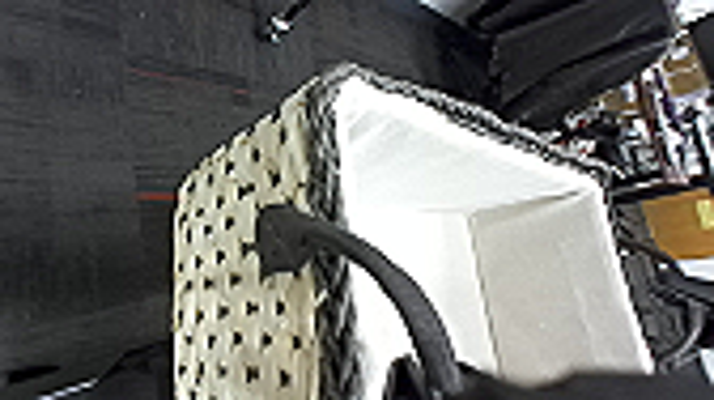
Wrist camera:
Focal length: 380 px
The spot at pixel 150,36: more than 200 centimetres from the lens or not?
no

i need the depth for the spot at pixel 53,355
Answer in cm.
72.2

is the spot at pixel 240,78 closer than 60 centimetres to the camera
no

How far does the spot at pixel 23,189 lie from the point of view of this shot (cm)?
74.9

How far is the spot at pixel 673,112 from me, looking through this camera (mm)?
1741

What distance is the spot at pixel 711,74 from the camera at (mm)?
1710

